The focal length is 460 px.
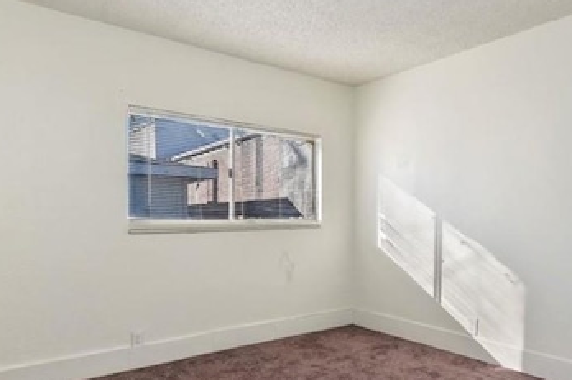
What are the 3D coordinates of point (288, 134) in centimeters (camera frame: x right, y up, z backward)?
(5, 51, -440)

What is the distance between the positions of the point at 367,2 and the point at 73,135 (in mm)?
2147

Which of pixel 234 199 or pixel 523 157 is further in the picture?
pixel 234 199

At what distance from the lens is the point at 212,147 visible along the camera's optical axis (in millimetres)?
4046

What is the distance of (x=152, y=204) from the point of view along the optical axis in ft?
12.2

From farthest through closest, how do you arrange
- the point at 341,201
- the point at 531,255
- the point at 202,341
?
the point at 341,201, the point at 202,341, the point at 531,255

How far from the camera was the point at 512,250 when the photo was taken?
316 cm

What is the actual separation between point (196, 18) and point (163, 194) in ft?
4.35

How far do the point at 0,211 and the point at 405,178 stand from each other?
302 cm

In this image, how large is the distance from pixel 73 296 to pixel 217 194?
1.32m

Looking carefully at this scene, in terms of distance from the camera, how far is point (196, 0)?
3.09m

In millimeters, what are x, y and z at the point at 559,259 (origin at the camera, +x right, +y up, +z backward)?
(1861, -469, -2863)

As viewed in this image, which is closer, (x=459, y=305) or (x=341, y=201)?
(x=459, y=305)

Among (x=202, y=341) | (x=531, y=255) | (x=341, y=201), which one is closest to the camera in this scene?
(x=531, y=255)

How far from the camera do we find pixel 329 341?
13.2 feet

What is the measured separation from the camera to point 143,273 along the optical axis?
141 inches

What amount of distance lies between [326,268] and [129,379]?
2016 mm

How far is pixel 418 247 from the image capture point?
3.94m

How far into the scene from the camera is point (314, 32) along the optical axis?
3453mm

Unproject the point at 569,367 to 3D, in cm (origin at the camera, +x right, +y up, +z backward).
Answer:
(188, -118, -273)

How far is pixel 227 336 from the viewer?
3881mm

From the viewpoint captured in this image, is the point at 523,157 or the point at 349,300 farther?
the point at 349,300

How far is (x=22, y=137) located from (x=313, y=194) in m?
2.40
